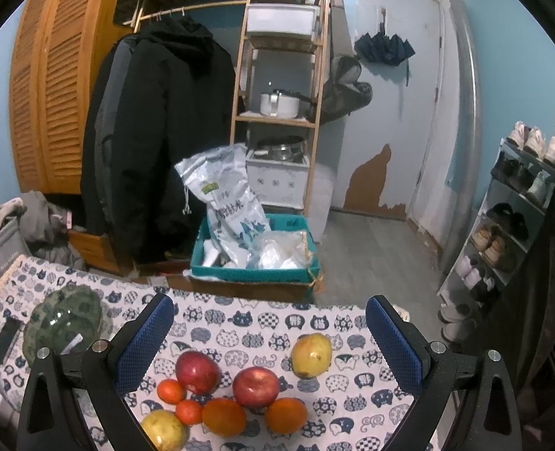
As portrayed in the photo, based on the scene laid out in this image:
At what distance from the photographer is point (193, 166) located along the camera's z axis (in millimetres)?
574

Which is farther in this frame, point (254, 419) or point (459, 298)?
point (459, 298)

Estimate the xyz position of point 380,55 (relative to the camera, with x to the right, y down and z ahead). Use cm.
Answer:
(65.4, -106.5, 107.5)

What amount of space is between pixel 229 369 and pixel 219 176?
49.4 centimetres

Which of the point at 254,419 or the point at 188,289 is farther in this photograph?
the point at 188,289

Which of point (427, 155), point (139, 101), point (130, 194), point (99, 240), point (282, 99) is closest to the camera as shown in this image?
point (139, 101)

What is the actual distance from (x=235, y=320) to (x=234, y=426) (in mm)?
223

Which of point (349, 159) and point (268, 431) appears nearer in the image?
point (268, 431)

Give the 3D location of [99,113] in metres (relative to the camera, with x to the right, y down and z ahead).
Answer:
(-0.549, -0.357, 0.509)

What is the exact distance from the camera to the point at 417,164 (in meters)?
1.536

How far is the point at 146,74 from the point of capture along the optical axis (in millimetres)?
494

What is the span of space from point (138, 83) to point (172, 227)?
0.482 m

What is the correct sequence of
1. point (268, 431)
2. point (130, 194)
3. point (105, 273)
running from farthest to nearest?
point (105, 273) > point (130, 194) > point (268, 431)

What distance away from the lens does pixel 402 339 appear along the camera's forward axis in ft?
0.238

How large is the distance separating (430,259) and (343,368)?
1.328m

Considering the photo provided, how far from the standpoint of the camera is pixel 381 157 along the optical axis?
5.029 feet

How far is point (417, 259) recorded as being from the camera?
1.320 meters

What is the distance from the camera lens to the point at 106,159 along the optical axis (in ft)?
1.814

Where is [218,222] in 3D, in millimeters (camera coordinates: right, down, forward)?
(-166, -10, 645)

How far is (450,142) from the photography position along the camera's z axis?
1.244 meters

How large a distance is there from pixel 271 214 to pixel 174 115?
1.506ft

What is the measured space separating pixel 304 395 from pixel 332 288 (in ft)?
2.560

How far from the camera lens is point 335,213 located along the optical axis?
5.739ft
